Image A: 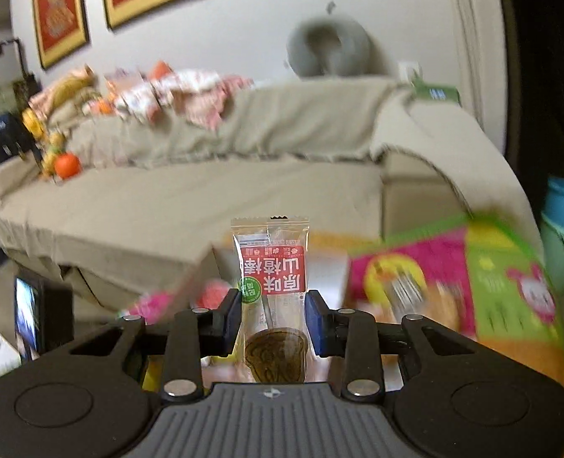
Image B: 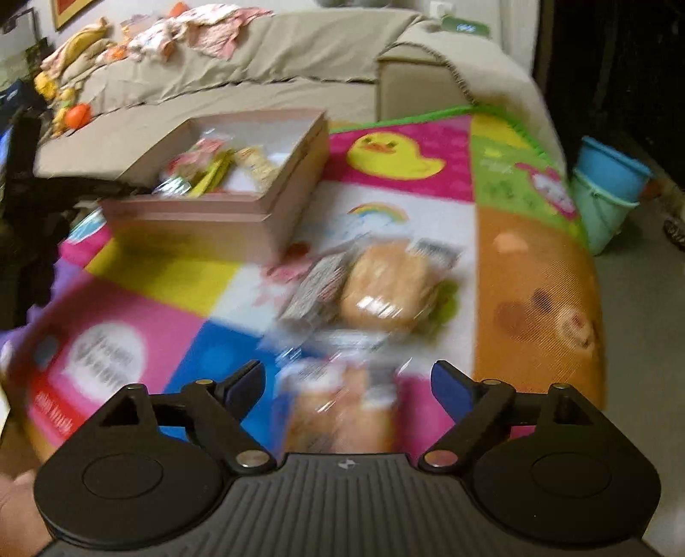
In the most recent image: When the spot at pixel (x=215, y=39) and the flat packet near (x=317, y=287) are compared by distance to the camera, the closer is the flat packet near (x=317, y=287).
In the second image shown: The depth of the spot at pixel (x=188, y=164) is 32.4 cm.
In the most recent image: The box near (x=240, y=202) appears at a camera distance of 21.5 cm.
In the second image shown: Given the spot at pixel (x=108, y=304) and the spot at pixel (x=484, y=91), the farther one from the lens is the spot at pixel (x=484, y=91).
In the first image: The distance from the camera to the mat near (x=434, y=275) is 41.9 cm.
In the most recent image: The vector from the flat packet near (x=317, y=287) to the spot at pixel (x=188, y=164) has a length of 24.5 cm.
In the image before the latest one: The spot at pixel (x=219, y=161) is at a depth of 119.0 cm.
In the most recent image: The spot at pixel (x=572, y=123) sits 69.0 cm from the camera.
